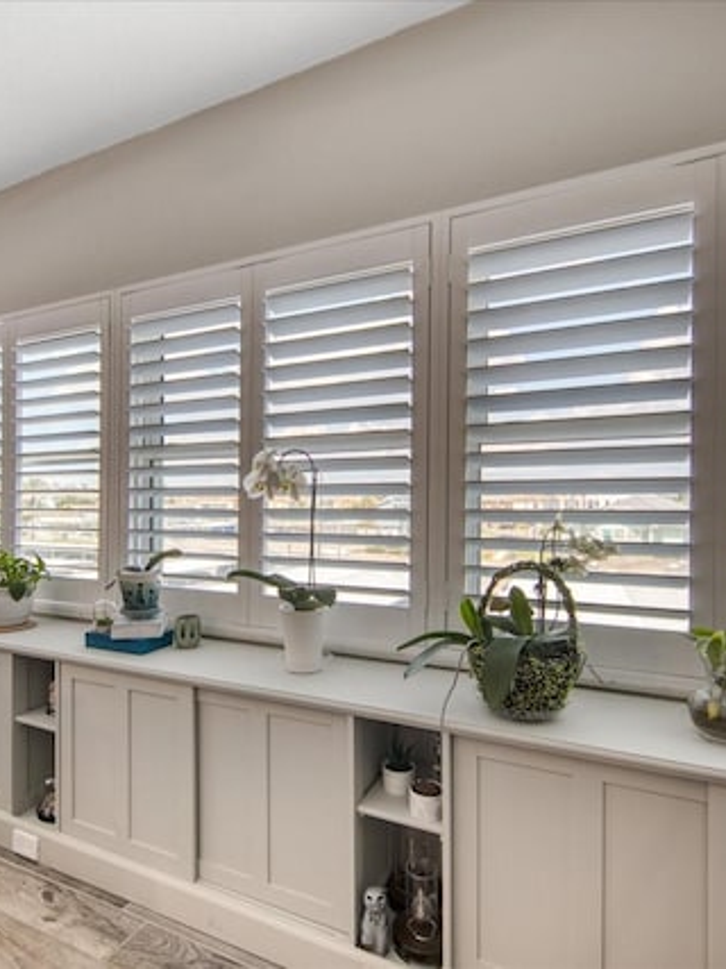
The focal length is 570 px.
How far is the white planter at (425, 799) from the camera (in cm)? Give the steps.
Opposite edges: (425, 779), (425, 823)
True size ≈ 11.2 cm
Size in pixels = 823 − 779 = 44 px
Depth = focal length × true size ÷ size in pixels = 570 × 11.2 ÷ 44 = 145.1 cm
